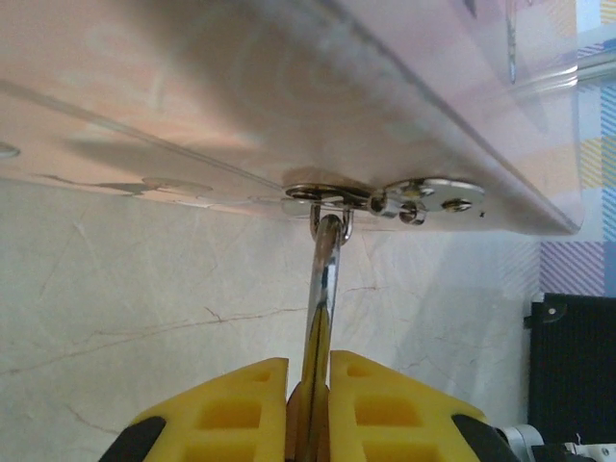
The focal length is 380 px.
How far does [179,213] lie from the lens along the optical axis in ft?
0.36

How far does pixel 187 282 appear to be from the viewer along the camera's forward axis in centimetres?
11.1

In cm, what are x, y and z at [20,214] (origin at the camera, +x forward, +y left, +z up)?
(8.0, 6.1, 0.4)

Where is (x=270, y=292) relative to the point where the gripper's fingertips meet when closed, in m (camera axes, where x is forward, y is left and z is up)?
(0.044, 0.012, 0.014)

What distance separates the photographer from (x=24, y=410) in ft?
0.26

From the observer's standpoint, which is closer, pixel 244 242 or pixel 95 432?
pixel 95 432

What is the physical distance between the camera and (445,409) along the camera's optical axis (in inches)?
2.51

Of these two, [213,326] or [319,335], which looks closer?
[319,335]

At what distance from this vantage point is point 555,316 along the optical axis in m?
0.44

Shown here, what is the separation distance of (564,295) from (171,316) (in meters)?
0.48

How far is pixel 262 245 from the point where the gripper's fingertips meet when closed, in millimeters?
53

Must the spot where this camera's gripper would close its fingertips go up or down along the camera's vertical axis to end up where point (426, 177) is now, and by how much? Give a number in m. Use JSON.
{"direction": "up", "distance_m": 0.045}

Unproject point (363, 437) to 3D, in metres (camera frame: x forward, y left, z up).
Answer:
(0.057, -0.009, -0.031)

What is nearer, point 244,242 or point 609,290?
point 244,242

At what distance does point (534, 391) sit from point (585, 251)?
27.9 cm

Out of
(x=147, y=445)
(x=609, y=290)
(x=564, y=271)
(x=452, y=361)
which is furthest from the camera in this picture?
(x=564, y=271)

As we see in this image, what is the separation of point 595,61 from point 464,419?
0.78m

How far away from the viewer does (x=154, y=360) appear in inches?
4.04

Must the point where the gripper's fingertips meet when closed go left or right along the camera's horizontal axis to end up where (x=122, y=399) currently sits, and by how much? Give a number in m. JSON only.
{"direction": "left", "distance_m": 0.047}

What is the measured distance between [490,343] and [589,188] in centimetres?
42.1

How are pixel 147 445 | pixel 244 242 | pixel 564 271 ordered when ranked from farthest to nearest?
pixel 564 271, pixel 244 242, pixel 147 445

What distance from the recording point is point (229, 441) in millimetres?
57

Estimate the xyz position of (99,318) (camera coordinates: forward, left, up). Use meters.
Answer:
(0.092, 0.050, -0.021)

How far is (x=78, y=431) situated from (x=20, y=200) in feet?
0.18

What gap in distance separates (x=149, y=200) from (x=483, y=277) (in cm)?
31.5

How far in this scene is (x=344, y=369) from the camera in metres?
0.08

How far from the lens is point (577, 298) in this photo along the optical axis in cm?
43.1
